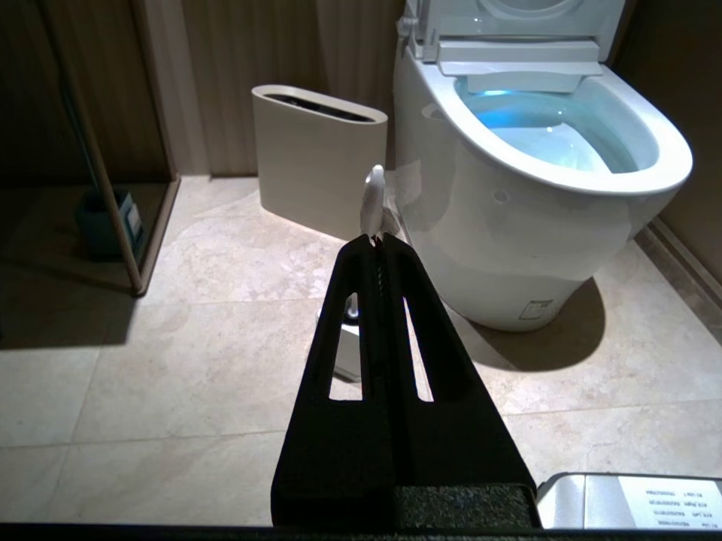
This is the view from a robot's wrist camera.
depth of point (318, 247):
116.0 centimetres
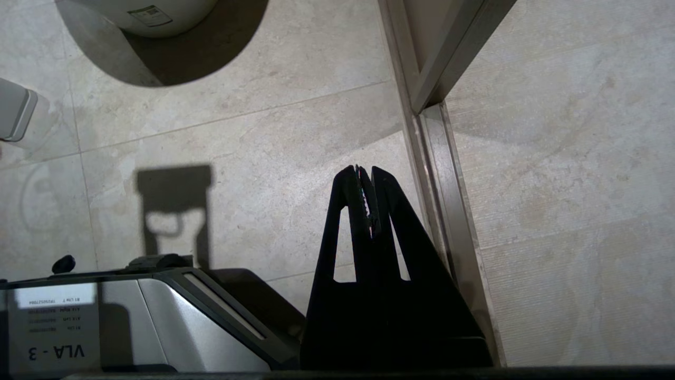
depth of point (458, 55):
34.8 centimetres
